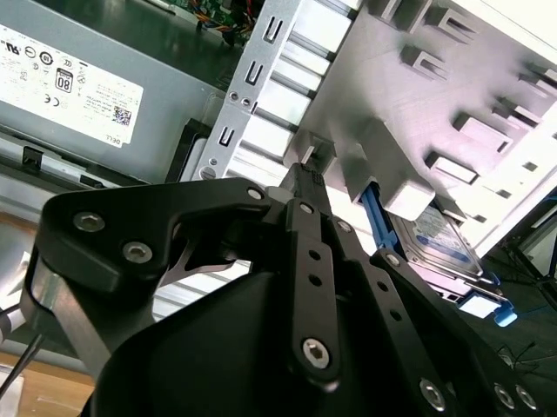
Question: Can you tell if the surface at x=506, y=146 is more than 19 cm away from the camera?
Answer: yes

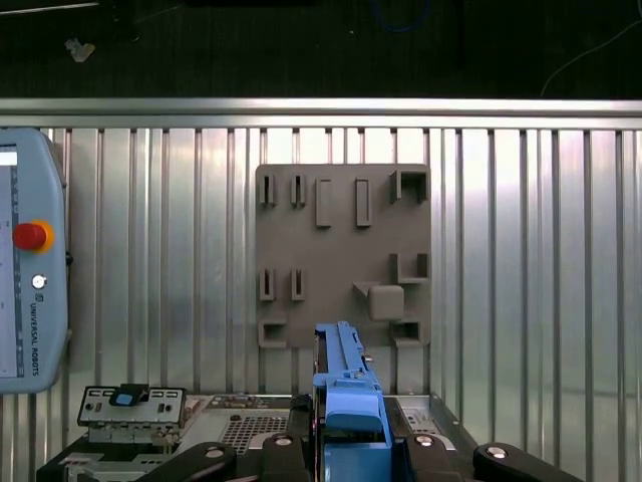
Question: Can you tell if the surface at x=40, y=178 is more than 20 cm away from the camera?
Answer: yes

